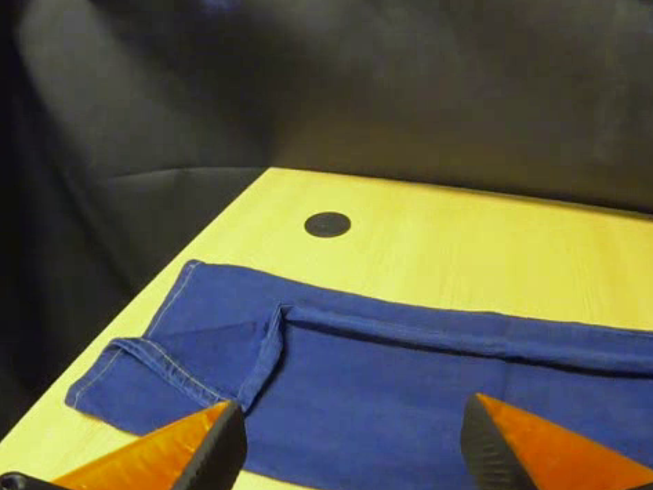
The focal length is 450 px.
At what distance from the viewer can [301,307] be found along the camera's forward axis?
367mm

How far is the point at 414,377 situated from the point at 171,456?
244 millimetres

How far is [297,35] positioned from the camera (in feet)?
1.552

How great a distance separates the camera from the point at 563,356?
0.302 m

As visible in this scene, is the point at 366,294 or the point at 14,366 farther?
the point at 14,366

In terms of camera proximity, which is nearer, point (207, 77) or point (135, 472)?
point (135, 472)

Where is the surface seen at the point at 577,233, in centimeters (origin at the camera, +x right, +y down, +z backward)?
(29.9, -1.3, -46.6)

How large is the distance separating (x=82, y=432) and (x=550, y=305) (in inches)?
16.72

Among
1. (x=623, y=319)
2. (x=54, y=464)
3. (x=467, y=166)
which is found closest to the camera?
(x=54, y=464)

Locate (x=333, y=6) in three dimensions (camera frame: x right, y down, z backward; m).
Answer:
(0.004, -0.307, -0.434)

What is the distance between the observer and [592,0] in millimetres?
328

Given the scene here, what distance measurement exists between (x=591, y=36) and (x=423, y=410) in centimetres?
44.4

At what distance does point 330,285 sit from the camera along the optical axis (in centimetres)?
43.5

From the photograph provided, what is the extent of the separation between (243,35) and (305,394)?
46.9 cm

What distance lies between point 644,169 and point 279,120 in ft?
1.576

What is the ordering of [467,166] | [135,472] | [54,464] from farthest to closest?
[467,166] > [54,464] > [135,472]

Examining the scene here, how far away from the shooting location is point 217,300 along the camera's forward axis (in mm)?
397

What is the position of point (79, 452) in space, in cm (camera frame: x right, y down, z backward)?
(-18.6, 17.6, -25.9)

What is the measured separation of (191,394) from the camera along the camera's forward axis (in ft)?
1.008

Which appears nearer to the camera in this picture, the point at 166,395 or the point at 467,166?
the point at 166,395

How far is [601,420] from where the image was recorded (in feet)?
0.839

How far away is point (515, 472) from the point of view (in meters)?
0.094

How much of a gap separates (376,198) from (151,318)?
330 millimetres
